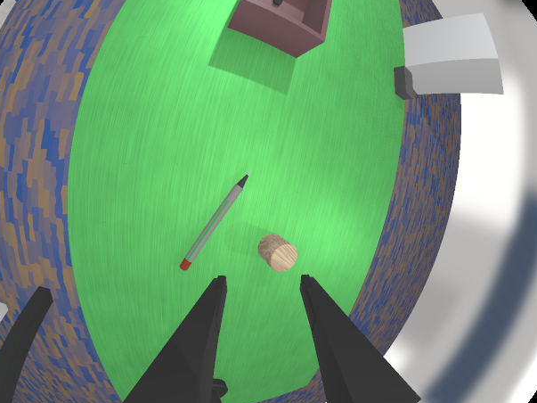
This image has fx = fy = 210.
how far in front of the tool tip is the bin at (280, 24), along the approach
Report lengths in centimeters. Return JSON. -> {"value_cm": 10.6}
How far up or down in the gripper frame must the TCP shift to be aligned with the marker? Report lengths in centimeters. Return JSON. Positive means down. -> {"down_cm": -0.3}
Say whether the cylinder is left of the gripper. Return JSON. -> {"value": false}
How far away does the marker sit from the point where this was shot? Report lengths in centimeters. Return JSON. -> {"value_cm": 23.7}
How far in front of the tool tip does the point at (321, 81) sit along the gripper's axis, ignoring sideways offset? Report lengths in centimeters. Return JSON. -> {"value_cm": 19.0}
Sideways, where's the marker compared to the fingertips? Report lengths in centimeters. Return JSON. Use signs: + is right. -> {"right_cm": -5.6}
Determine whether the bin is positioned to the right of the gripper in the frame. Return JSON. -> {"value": true}
